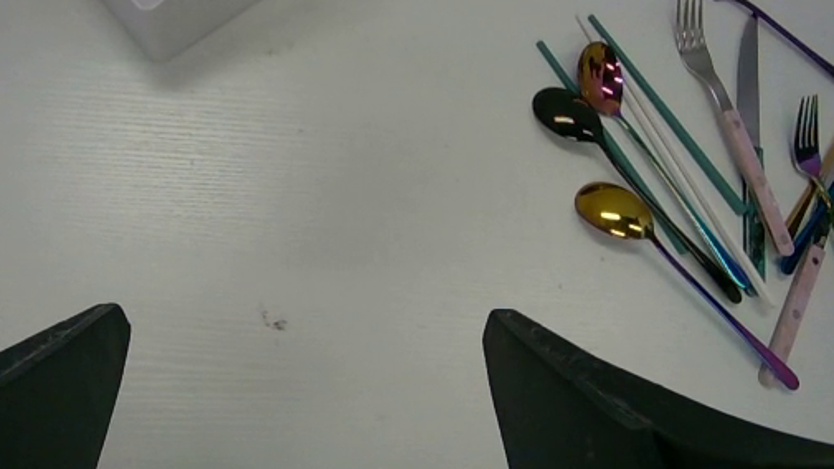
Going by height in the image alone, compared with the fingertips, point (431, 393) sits lower.
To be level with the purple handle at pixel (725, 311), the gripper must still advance 17 cm.
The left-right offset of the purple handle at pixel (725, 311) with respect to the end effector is 29 cm right.
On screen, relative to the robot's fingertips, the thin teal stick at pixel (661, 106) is higher.
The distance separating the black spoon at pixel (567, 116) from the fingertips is 37 cm.
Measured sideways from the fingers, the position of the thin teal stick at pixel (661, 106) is 25 cm right.
